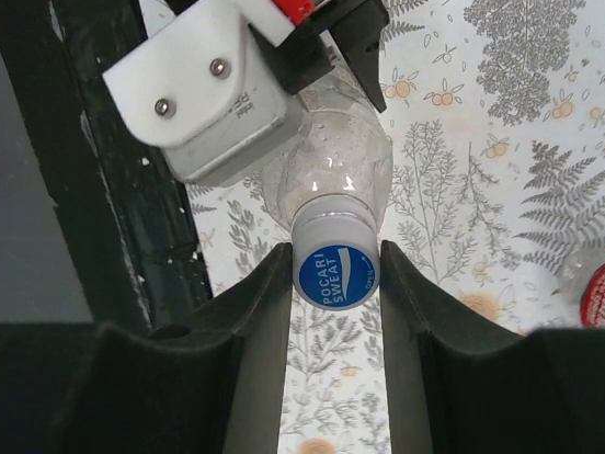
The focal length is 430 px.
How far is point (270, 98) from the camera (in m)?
0.12
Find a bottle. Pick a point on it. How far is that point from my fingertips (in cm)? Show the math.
Where the fingertips would meet: at (337, 251), depth ≈ 14.9 cm
Bottle: at (324, 188), depth ≈ 17.1 cm
Forward = object depth - fingertip depth = 17.1 - 14.9 = 2.2 cm
Right of the fingertips ≈ -0.5 cm
Down from the fingertips ≈ -2.2 cm
Straight-line distance = √(forward² + right² + down²) = √(2.2² + (-0.5)² + (-2.2)²) = 3.2 cm
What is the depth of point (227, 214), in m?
0.38
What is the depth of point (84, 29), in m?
0.35
